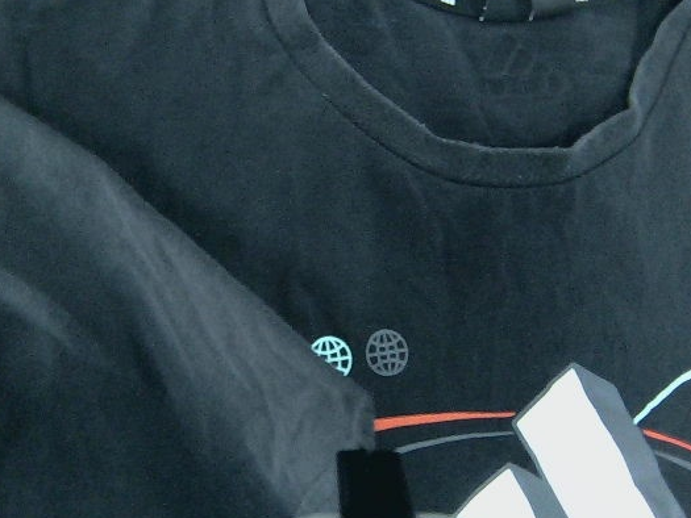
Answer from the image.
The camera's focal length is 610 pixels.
Could you tell me how far apart the surface at [349, 32] and the surface at [262, 504] really are, in centimetres?
18.7
How far is the surface at [349, 32] from where the picture was taken, in centimetres?
25.7
depth of the surface at [515, 267]
[centimetres]
26.6
Distance, the surface at [520, 112] to the surface at [428, 62], in centimetres?
4.9
Find the distance between the surface at [428, 62] and the camera. [centimetres]
26.4
The surface at [678, 335] or the surface at [262, 504], farther from camera?
surface at [678, 335]
Tell me if the surface at [520, 112] is beyond 16 cm from the camera. Write 1 for yes and 0 for no.
1
